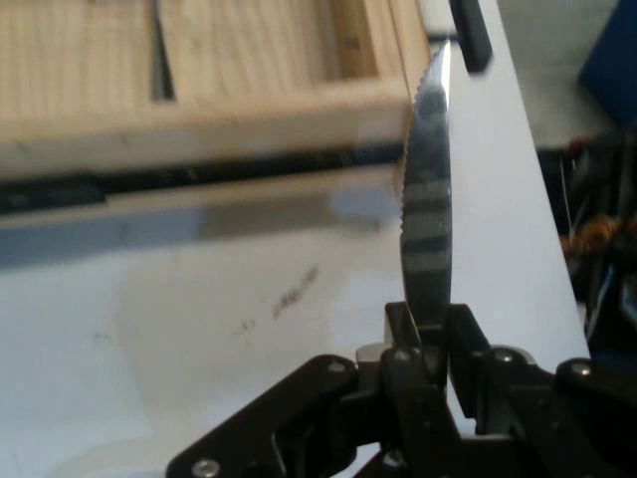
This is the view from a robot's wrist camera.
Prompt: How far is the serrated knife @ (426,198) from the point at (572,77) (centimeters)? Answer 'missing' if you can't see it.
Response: approx. 116.1 cm

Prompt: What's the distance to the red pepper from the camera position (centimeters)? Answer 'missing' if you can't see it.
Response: missing

